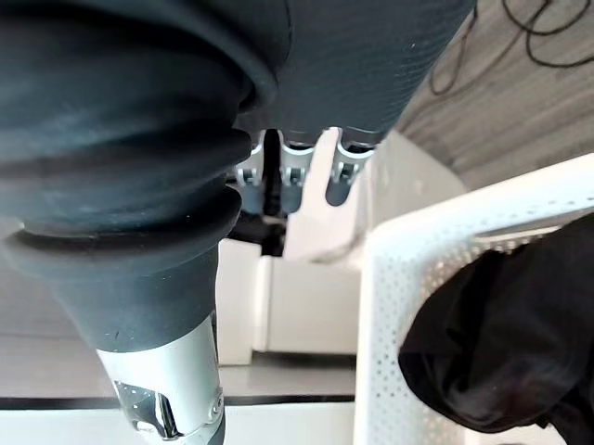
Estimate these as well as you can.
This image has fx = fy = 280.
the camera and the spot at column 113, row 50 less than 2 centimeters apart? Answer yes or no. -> No
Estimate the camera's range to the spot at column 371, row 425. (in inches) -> 9.2 inches
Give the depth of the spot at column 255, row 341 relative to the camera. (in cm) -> 43.0 centimeters
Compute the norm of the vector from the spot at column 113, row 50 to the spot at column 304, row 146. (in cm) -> 8.7 centimeters
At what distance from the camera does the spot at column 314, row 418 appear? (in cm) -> 27.7 centimeters
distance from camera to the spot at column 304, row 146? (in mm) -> 116 millimeters
